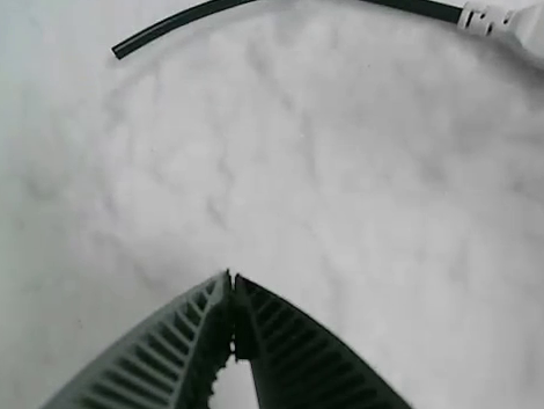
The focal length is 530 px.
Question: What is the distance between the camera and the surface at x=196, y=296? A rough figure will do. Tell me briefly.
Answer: Depth: 12 cm.

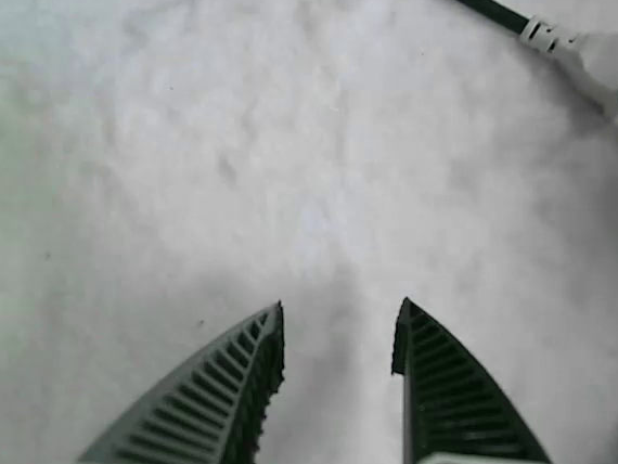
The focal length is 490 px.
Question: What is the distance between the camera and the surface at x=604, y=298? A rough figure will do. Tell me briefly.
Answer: Depth: 13 cm.

